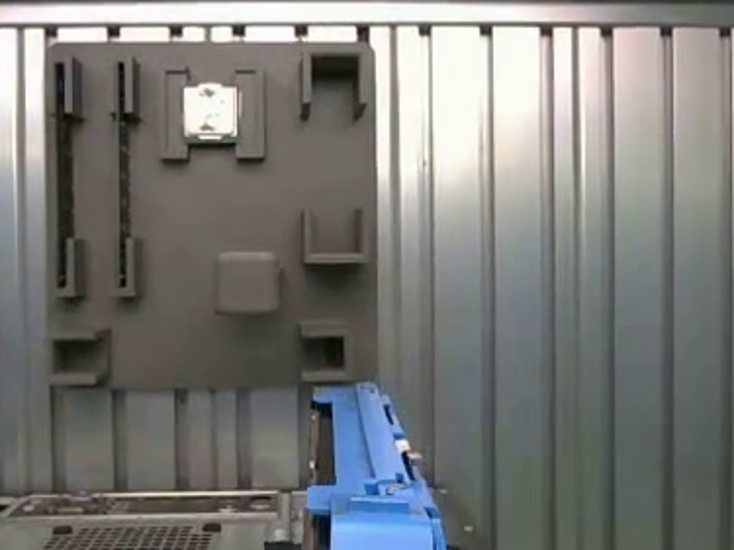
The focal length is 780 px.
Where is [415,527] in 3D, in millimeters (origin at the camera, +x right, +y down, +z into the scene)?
(8, 42, 129)

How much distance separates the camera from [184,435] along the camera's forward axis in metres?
0.49

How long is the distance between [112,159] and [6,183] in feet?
0.24

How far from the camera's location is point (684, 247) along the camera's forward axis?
1.709ft

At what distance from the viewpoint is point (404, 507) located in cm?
13.8

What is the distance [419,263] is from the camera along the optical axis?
19.87 inches

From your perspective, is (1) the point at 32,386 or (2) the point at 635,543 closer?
(1) the point at 32,386

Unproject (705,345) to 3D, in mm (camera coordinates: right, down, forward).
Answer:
(223, 47, 523)

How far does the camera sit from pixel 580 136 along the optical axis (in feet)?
1.69

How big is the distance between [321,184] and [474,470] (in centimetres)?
21.0

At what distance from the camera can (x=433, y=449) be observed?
50.8 centimetres

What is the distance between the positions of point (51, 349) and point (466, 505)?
279 mm

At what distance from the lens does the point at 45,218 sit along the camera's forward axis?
47.1cm

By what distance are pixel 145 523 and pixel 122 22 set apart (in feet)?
1.01

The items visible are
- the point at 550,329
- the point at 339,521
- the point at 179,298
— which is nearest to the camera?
the point at 339,521

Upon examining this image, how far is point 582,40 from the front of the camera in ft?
1.68

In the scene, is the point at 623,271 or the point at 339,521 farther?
the point at 623,271

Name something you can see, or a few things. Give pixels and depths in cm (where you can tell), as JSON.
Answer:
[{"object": "disk", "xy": [363, 484]}, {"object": "grey fixture plate", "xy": [208, 208], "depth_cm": 48.0}]
